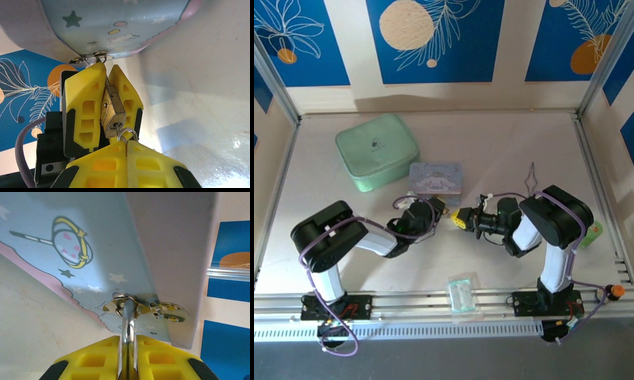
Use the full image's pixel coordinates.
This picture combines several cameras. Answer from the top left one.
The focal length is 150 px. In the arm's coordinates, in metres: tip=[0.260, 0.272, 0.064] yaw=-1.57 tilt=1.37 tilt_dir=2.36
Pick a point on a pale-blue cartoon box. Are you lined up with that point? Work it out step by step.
Pale-blue cartoon box: at (117, 23)
Spot straight below the gripper: (207, 123)
Gap right in the image ≈ -0.052 m
Gap up in the image ≈ 0.046 m
Image right, in the arm's axes = (cos(yaw), sin(yaw)) = (cos(-1.57), sin(-1.57)) = (0.001, -1.000)
Image up, in the arm's axes = (-sin(yaw), cos(yaw)) = (1.000, 0.001)
Move = gap right · image right + gap up · image up = -0.052 · (0.001, -1.000) + 0.046 · (1.000, 0.001) = (0.046, 0.052) m
Target = tip + move = (0.260, 0.272) + (0.046, 0.052) = (0.306, 0.324) m
Distance to move = √(0.046² + 0.052²) = 0.069 m
Lined up (within 0.02 m)? 0.069 ≥ 0.02, so no
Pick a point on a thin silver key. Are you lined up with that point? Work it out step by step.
Thin silver key: at (117, 127)
Spot straight below the gripper: (207, 123)
Gap right in the image ≈ -0.015 m
Gap up in the image ≈ -0.007 m
Image right, in the arm's axes = (cos(yaw), sin(yaw)) = (cos(-1.57), sin(-1.57)) = (0.001, -1.000)
Image up, in the arm's axes = (-sin(yaw), cos(yaw)) = (1.000, 0.001)
Move = gap right · image right + gap up · image up = -0.015 · (0.001, -1.000) + (-0.007) · (1.000, 0.001) = (-0.007, 0.015) m
Target = tip + move = (0.260, 0.272) + (-0.007, 0.015) = (0.253, 0.287) m
Distance to move = √((-0.007)² + 0.015²) = 0.017 m
Lined up (within 0.02 m)? 0.017 < 0.02, so yes
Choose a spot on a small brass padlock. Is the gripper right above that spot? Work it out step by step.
Small brass padlock: at (112, 107)
Spot straight below the gripper: (207, 123)
Gap right in the image ≈ -0.026 m
Gap up in the image ≈ 0.005 m
Image right, in the arm's axes = (cos(yaw), sin(yaw)) = (cos(-1.57), sin(-1.57)) = (0.001, -1.000)
Image up, in the arm's axes = (-sin(yaw), cos(yaw)) = (1.000, 0.001)
Move = gap right · image right + gap up · image up = -0.026 · (0.001, -1.000) + 0.005 · (1.000, 0.001) = (0.005, 0.026) m
Target = tip + move = (0.260, 0.272) + (0.005, 0.026) = (0.265, 0.298) m
Distance to move = √(0.005² + 0.026²) = 0.026 m
Lined up (within 0.02 m)? 0.026 ≥ 0.02, so no
